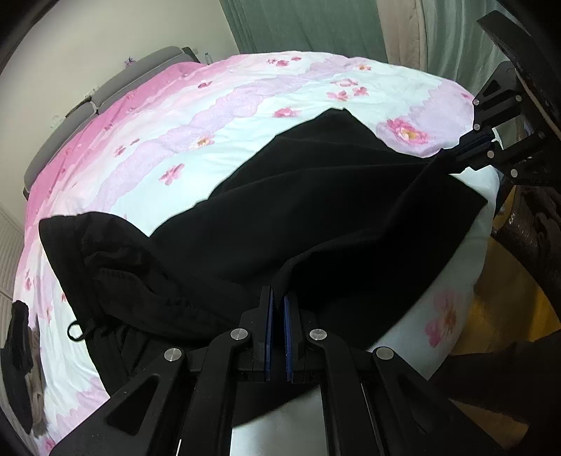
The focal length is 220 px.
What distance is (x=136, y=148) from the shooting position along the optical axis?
42.0 centimetres

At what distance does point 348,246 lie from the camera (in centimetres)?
12.2

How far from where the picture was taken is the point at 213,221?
0.205m

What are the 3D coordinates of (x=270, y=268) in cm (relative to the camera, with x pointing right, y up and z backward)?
(-0.5, -2.5, -16.9)

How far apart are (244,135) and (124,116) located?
102.5 centimetres

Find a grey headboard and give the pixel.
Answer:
(105,91)

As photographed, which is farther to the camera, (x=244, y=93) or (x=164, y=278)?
(x=244, y=93)

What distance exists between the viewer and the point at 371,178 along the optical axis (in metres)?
0.179

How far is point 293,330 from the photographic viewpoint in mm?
78

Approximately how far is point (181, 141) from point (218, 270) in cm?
35.2

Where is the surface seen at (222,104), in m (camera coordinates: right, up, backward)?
(-0.135, 0.329, -0.448)

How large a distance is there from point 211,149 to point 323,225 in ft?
0.867

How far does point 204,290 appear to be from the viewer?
16.4cm

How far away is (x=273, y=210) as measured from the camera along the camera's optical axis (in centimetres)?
19.2

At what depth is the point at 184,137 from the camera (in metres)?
0.400

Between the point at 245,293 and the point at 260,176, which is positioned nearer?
the point at 245,293

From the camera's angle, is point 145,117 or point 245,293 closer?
point 245,293

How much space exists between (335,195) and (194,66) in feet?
4.678
